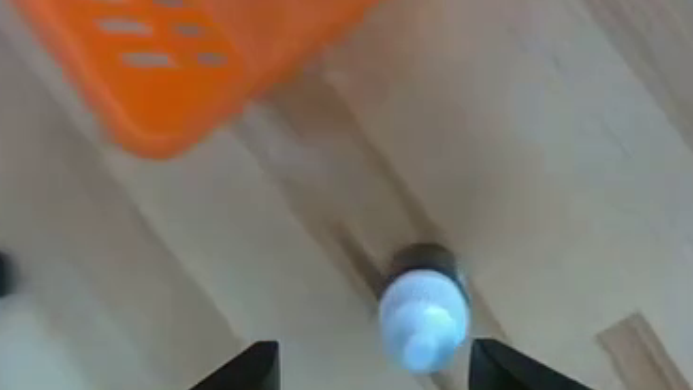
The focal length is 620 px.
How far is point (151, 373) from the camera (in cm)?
17.0
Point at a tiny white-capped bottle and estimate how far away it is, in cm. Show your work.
Pixel: (422, 315)
Edges: (379, 308), (467, 308)
Size in the image = 467 - 379 = 88 px
Real size: about 1.7 cm
Distance = focal length * real size / size in the image = 620 * 1.7 / 88 = 12.0 cm
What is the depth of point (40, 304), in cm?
17.1
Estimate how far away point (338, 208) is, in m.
0.15
